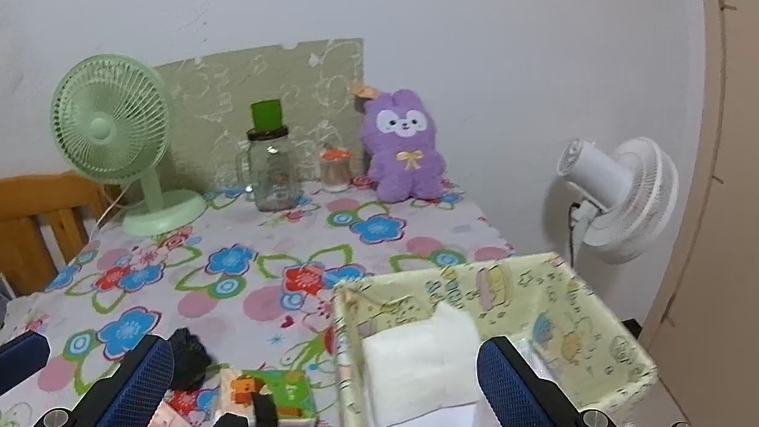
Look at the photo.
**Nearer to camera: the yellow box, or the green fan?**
the yellow box

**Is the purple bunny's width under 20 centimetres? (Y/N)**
Y

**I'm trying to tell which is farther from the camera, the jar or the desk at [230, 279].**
the jar

